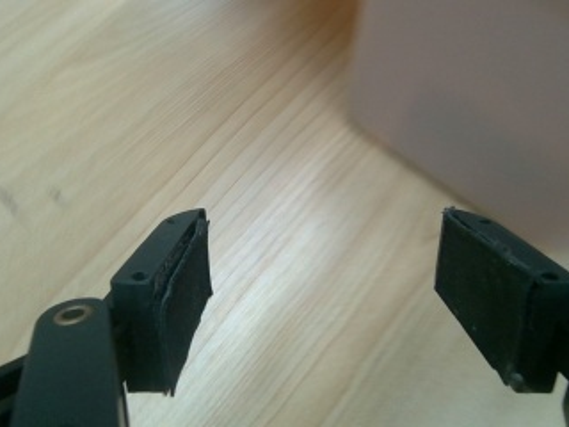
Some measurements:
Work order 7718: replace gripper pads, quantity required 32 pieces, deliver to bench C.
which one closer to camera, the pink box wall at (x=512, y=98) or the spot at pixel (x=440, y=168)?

pink box wall at (x=512, y=98)

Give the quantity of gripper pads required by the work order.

32 pieces

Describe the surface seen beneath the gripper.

It is a light, wood-grained surface.

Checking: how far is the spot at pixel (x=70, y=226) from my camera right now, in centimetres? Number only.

20

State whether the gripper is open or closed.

It is open.

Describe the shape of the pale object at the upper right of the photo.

It looks boxy, with a flat side and a rounded corner.

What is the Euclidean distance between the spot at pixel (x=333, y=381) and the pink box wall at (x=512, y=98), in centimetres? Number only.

14

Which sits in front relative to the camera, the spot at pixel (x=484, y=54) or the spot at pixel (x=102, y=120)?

spot at pixel (x=484, y=54)

